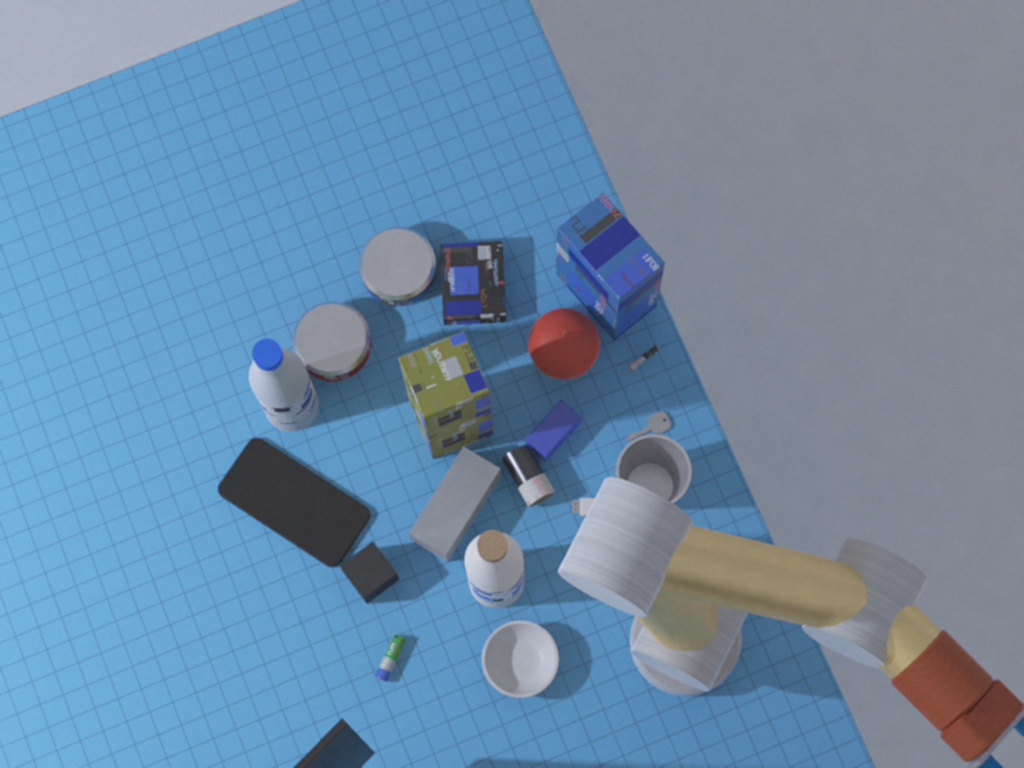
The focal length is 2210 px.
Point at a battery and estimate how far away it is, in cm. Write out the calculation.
Position in the image: (390, 658)
Edges: (380, 680), (400, 636)
Size in the image = sqrt((400 - 380)^2 + (680 - 636)^2) = 48 px
Real size: about 5.1 cm
Distance from the camera = focal length * real size / size in the image = 2210 * 5.1 / 48 = 234.8 cm
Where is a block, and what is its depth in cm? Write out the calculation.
Position in the image: (369, 572)
Edges: (356, 554), (383, 591)
Size in the image = sqrt((383 - 356)^2 + (591 - 554)^2) = 46 px
Real size: about 4.9 cm
Distance from the camera = focal length * real size / size in the image = 2210 * 4.9 / 46 = 235.4 cm
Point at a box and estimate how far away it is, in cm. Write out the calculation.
Position in the image: (448, 394)
Edges: (412, 409), (484, 380)
Size in the image = sqrt((484 - 412)^2 + (409 - 380)^2) = 78 px
Real size: about 8.1 cm
Distance from the camera = focal length * real size / size in the image = 2210 * 8.1 / 78 = 229.5 cm
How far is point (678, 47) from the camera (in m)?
3.33
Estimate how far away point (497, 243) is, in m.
2.46
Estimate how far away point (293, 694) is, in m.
2.37
